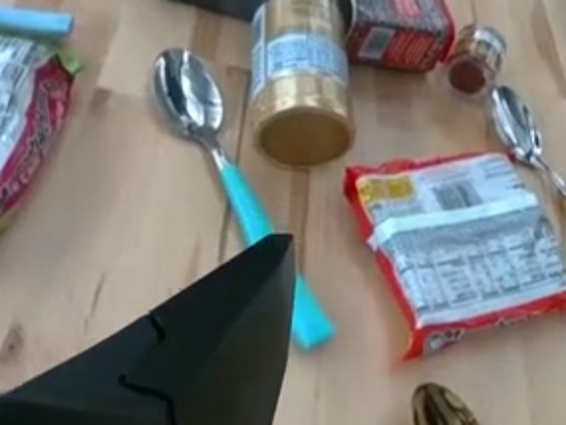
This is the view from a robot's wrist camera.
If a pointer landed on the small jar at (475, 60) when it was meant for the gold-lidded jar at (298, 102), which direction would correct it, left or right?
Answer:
left
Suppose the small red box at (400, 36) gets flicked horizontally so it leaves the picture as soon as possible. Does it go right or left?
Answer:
right
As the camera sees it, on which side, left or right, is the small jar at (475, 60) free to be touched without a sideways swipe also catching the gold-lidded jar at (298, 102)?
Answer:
right
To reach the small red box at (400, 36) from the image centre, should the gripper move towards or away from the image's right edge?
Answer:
towards
